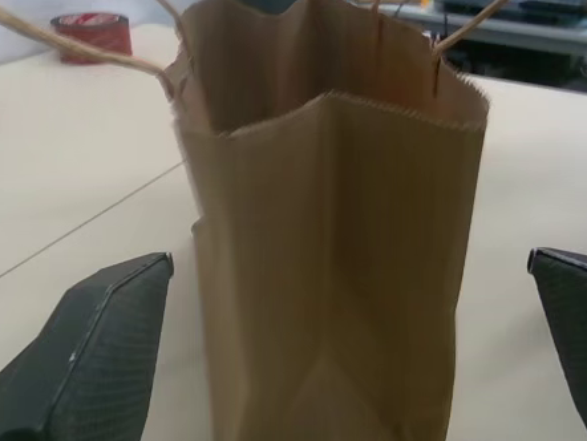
From where the picture was taken, the spot at (57, 344) is about 2.5 inches away.
The distance between the lens and the spot at (573, 328) is 3.4 inches.
The scene depth at the spot at (148, 298) is 3.4 inches.
Looking at the spot at (558, 274) and the spot at (332, 263), what sits nearer the lens is the spot at (558, 274).
